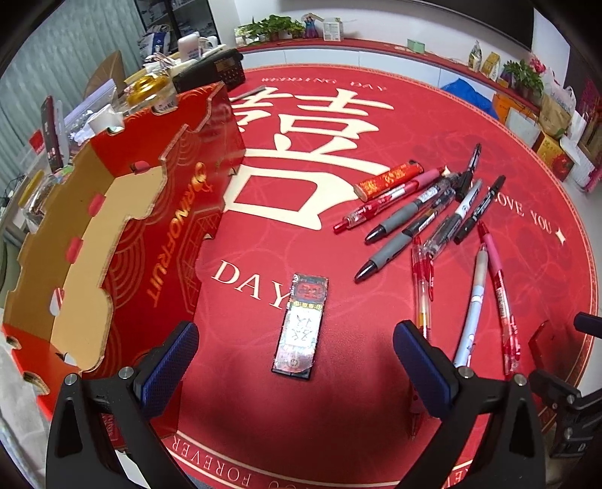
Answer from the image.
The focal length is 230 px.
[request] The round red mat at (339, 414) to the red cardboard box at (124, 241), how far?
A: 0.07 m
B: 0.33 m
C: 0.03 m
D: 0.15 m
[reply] D
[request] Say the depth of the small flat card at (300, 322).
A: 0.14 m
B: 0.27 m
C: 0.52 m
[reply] A
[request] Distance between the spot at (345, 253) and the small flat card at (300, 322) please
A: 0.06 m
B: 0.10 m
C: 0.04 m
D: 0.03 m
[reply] A
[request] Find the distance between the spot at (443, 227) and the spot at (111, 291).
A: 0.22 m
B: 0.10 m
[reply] A
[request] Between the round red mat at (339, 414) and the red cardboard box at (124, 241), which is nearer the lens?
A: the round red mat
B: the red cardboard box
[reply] B
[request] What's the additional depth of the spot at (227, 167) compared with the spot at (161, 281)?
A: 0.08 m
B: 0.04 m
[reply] A
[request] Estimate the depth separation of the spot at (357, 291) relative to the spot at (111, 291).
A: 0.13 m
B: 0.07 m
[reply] B
